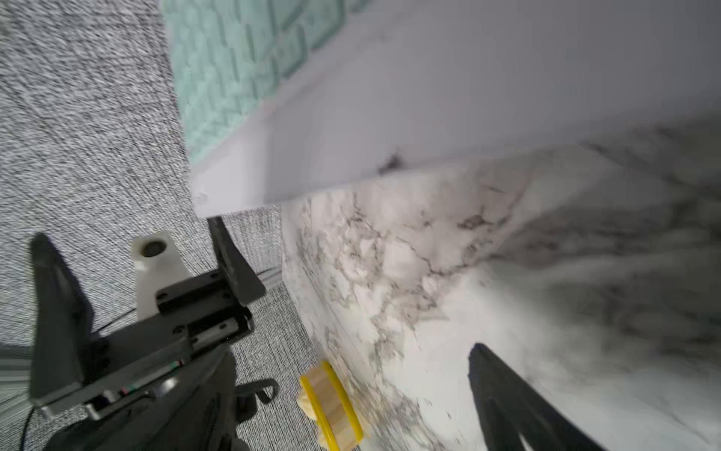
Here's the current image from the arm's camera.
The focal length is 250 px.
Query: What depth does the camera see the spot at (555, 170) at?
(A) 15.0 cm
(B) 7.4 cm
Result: B
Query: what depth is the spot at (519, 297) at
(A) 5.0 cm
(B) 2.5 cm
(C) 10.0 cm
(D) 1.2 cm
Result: C
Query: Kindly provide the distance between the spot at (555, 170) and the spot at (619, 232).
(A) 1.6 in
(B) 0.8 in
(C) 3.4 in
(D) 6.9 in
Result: B
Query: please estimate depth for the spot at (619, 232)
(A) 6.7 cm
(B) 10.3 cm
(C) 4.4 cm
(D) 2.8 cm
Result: A
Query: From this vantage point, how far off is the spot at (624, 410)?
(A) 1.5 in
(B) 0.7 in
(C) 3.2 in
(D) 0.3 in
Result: C
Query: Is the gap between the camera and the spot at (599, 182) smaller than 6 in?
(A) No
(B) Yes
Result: B
